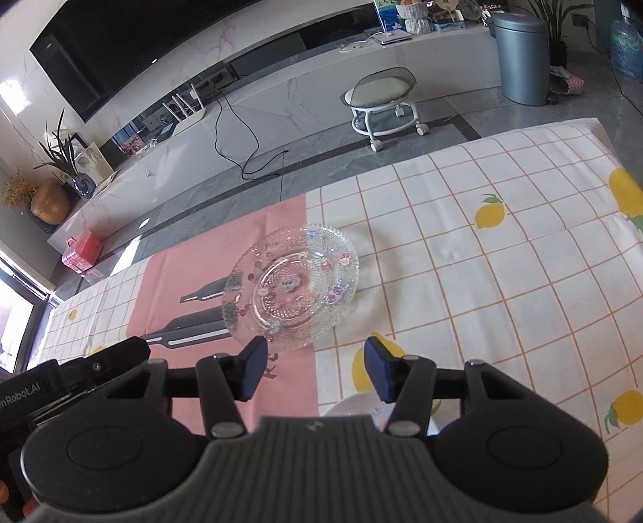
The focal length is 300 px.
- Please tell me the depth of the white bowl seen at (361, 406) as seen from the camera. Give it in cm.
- about 20.0 cm
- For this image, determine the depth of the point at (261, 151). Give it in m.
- about 1.317 m
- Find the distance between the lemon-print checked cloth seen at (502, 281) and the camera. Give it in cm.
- about 21.5 cm
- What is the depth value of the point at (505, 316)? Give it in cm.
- about 19.9 cm
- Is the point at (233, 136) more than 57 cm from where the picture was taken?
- yes
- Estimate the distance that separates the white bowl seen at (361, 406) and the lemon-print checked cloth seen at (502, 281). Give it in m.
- about 0.150 m
